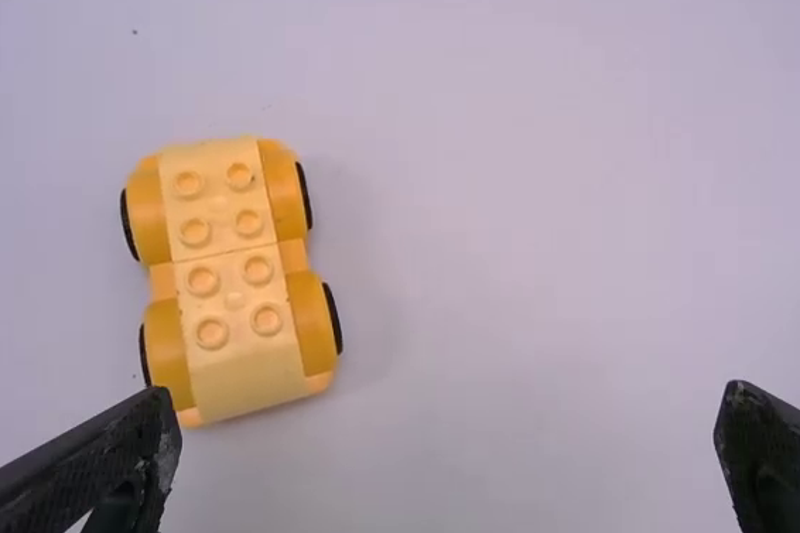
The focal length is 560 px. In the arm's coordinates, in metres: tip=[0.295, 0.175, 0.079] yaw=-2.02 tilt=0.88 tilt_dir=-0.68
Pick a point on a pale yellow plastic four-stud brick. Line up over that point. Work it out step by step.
Pale yellow plastic four-stud brick: pixel (240, 327)
Going straight down, the gripper lands at: (366, 432)
Gap right in the image ≈ -0.043 m
Gap up in the image ≈ 0.028 m
Image right, in the arm's axes = (cos(yaw), sin(yaw)) = (cos(-2.02), sin(-2.02)) = (-0.434, -0.901)
Image up, in the arm's axes = (-sin(yaw), cos(yaw)) = (0.901, -0.434)
Move = gap right · image right + gap up · image up = -0.043 · (-0.434, -0.901) + 0.028 · (0.901, -0.434) = (0.044, 0.027) m
Target = tip + move = (0.295, 0.175) + (0.044, 0.027) = (0.339, 0.202) m
Distance to move = √(0.044² + 0.027²) = 0.052 m
Lined up already (within 0.02 m)? 0.052 ≥ 0.02, so no
